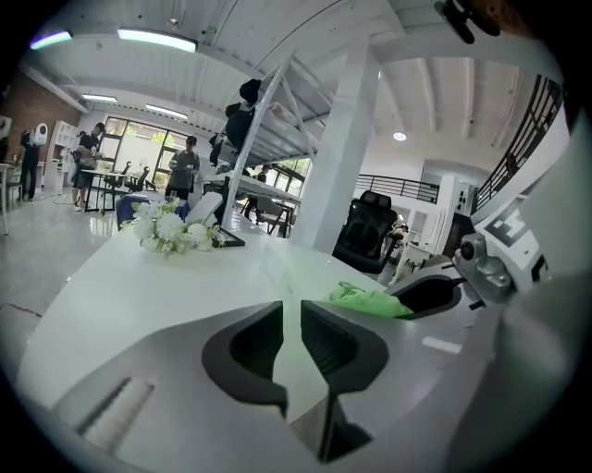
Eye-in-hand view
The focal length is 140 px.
the spot at pixel [218, 325]/the spot at pixel [230, 261] closer to camera ... The spot at pixel [218, 325]
depth at the spot at pixel [315, 203] ... 0.815m
deeper of the spot at pixel [249, 258] and the spot at pixel [199, 298] ... The spot at pixel [249, 258]
far object the spot at pixel [211, 156] vs the spot at pixel [337, 360] ... The spot at pixel [211, 156]
